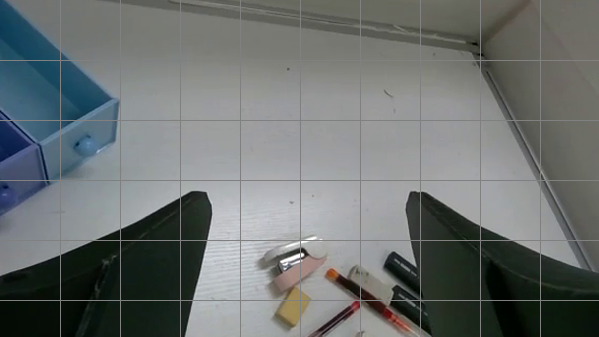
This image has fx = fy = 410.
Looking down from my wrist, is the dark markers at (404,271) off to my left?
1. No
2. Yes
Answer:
1
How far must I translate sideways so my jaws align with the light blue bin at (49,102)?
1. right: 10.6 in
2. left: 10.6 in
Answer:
2
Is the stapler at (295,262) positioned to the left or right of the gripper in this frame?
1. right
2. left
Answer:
2
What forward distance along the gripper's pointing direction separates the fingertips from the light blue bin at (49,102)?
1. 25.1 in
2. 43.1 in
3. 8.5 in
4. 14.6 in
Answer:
3
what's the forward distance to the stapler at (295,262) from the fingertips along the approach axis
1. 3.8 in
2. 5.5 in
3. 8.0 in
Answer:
1
